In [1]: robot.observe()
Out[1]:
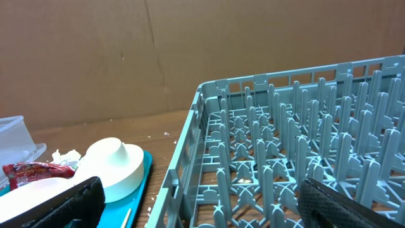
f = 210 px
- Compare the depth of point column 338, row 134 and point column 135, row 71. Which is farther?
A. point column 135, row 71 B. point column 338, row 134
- A
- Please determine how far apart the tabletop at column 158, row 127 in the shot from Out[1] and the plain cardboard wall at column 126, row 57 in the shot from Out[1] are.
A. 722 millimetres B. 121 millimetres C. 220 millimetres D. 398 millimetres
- C
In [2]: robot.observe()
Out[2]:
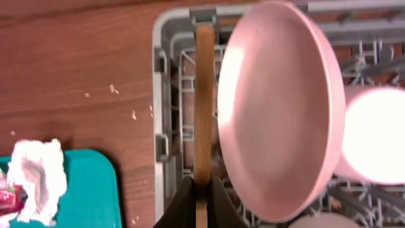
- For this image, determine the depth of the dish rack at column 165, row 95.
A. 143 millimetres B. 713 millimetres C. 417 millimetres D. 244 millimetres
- D
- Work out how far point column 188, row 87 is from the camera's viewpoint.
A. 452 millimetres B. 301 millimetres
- B
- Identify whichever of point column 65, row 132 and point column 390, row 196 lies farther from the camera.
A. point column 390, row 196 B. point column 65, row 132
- B
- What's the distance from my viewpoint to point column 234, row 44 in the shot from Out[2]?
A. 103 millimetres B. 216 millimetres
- B
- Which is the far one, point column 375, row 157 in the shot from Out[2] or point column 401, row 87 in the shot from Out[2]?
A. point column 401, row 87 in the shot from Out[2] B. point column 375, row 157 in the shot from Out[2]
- A
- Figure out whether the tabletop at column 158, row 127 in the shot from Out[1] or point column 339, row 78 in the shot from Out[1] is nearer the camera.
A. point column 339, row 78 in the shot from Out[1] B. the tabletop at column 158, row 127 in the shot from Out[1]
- A
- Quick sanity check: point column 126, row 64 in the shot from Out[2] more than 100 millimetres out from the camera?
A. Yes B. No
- A
